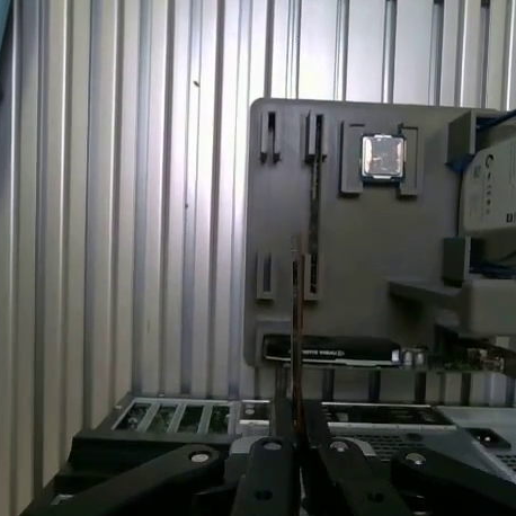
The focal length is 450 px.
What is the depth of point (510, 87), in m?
0.366
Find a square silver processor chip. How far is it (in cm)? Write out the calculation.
Location: (382, 151)
Opposite edges: (383, 134), (383, 180)
Apparent span = 180 - 134 = 46 px
Real span ≈ 3.5 cm
Depth = focal length × real span / apparent span = 450 × 3.5 / 46 = 34.2 cm
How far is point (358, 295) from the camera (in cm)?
36.0
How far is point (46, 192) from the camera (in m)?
0.355
